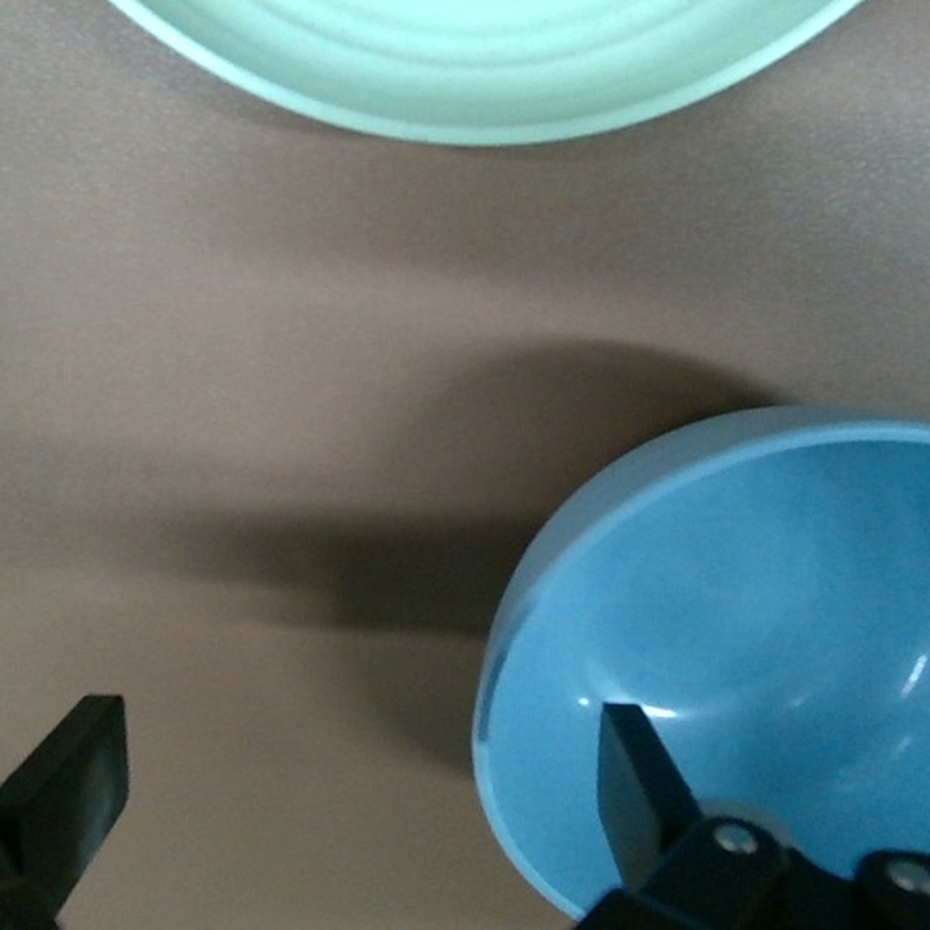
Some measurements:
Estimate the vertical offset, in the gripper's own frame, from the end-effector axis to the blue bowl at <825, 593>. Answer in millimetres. The gripper should go 20 mm up.
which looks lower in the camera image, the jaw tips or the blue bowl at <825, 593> The jaw tips are lower in the camera image.
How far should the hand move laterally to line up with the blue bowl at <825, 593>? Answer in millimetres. I'd say 114 mm right.
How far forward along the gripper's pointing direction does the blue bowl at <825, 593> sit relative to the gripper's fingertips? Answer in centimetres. About 4.0 cm, forward only.
